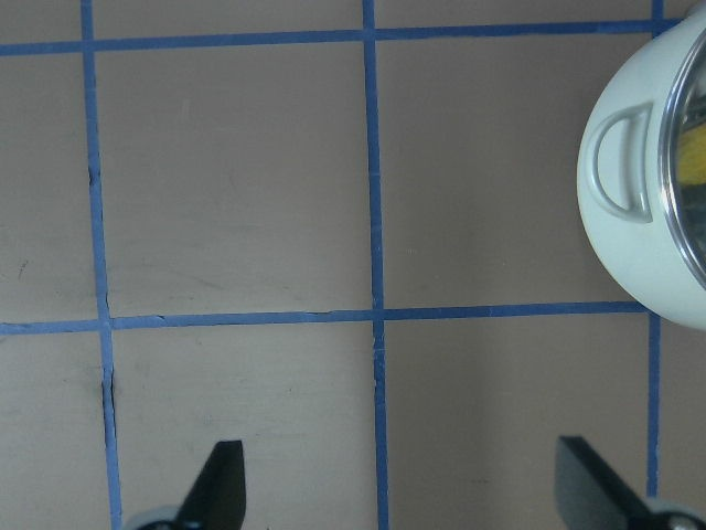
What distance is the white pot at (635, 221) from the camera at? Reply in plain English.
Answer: About 32.2 centimetres from the camera.
